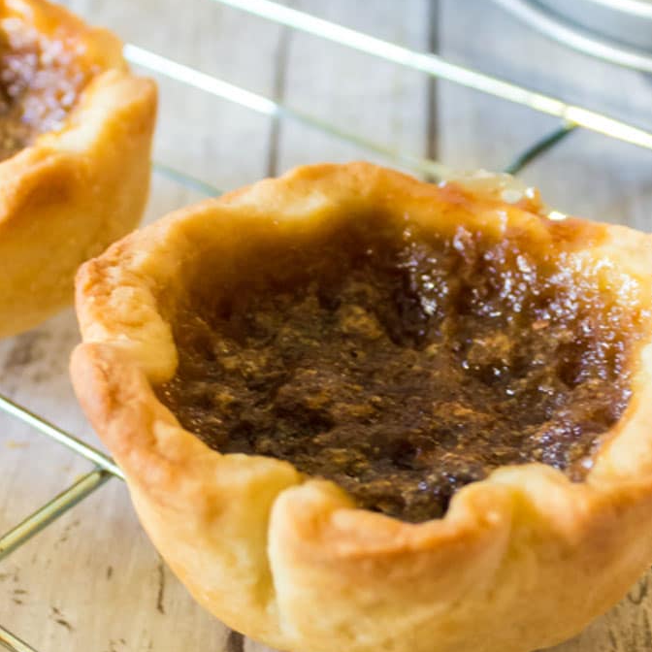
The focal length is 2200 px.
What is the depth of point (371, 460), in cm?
23.1
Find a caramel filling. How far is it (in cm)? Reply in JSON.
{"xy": [405, 367], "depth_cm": 24.5}
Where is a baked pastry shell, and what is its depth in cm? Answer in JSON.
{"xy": [361, 555], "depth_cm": 21.1}
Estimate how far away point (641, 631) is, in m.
0.24
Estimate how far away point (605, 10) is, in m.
0.31
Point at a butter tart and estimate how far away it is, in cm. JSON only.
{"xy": [403, 410], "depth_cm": 23.7}
